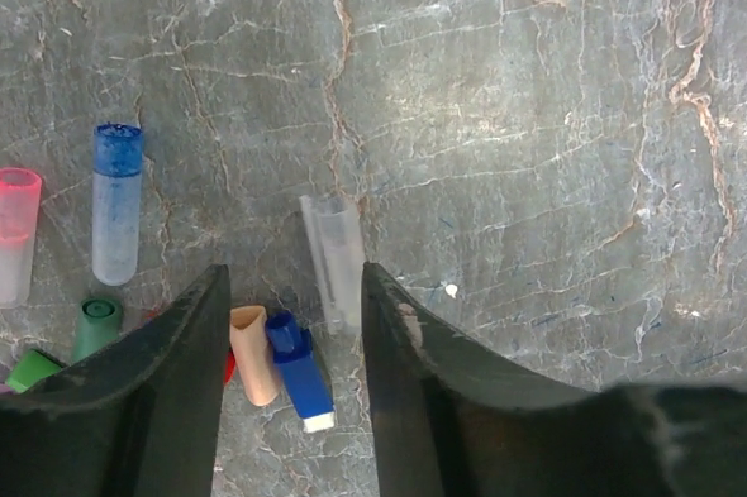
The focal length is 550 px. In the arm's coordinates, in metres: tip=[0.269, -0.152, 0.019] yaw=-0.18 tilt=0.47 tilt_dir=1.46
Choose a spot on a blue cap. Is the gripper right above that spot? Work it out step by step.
Blue cap: at (117, 138)
Where the gripper would land: (296, 255)
Gap right in the picture ≈ -0.042 m
Gap up in the picture ≈ 0.039 m
Picture right, in the arm's axes = (cos(yaw), sin(yaw)) = (cos(-0.18), sin(-0.18)) = (0.984, -0.179)
Picture up, in the arm's axes = (-sin(yaw), cos(yaw)) = (0.179, 0.984)
Move = gap right · picture right + gap up · picture up = -0.042 · (0.984, -0.179) + 0.039 · (0.179, 0.984) = (-0.034, 0.046) m
Target = tip + move = (0.269, -0.152) + (-0.034, 0.046) = (0.235, -0.106) m
Distance to move = √((-0.034)² + 0.046²) = 0.057 m
Lined up (within 0.02 m)? 0.057 ≥ 0.02, so no
